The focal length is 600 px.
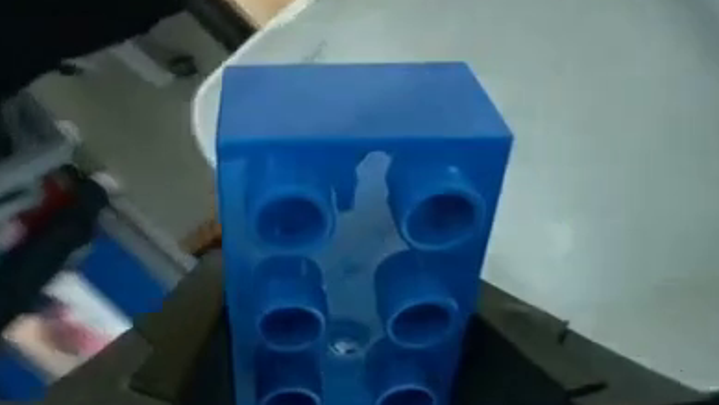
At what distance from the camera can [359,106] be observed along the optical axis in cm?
7.2

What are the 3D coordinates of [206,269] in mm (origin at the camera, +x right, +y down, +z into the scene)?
(-25, 11, 95)

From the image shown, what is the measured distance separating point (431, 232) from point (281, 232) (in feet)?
0.057

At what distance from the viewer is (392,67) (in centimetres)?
8.1

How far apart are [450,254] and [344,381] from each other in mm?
26

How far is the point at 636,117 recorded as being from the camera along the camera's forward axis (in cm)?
22.2

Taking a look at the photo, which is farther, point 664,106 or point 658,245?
point 658,245

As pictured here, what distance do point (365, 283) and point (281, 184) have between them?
0.020m

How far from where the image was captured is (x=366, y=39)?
227 millimetres

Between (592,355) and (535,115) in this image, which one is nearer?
(592,355)

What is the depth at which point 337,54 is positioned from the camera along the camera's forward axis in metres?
0.228

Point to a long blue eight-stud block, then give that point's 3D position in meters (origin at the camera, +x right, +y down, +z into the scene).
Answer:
[357, 304], at (-0.001, 0.013, 0.079)

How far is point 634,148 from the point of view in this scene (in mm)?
230

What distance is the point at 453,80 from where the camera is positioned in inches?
3.12

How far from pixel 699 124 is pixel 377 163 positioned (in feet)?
0.614

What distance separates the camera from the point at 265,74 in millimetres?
77

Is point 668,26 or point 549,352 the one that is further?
point 668,26

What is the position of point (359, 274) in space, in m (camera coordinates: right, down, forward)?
(0.000, 0.009, 0.077)
